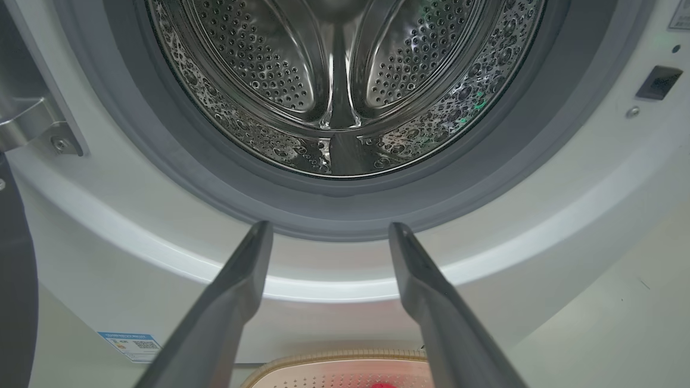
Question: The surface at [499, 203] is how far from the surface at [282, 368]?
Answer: Estimated: 29.1 cm.

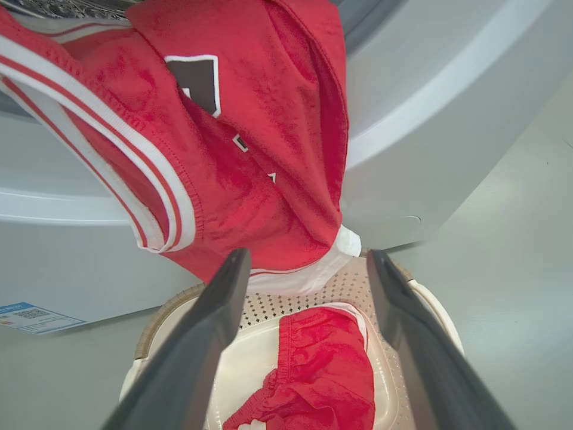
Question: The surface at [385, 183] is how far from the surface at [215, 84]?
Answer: Estimated: 17.0 cm.

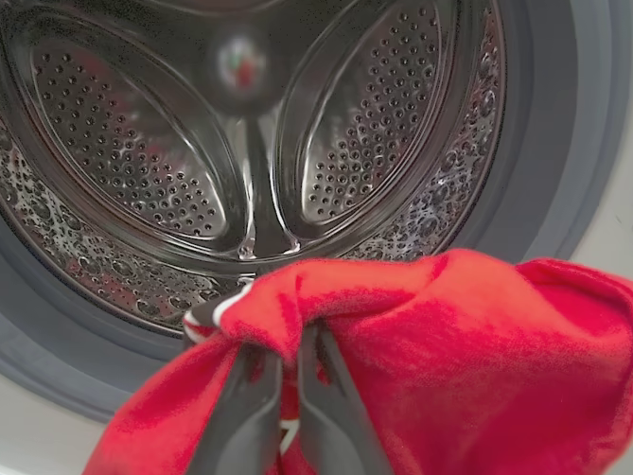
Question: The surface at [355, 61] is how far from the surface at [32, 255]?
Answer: Estimated: 37.5 cm.

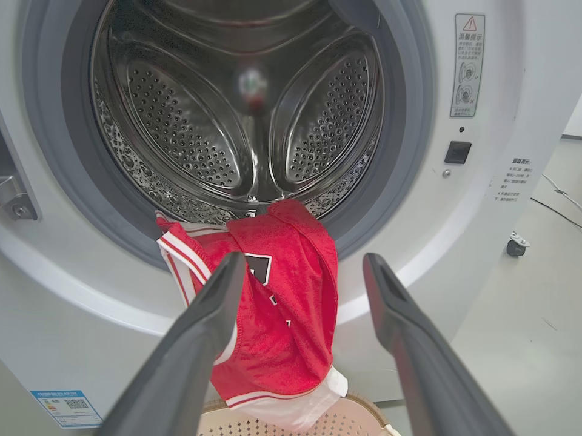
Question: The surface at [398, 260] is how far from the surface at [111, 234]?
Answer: Estimated: 30.3 cm.

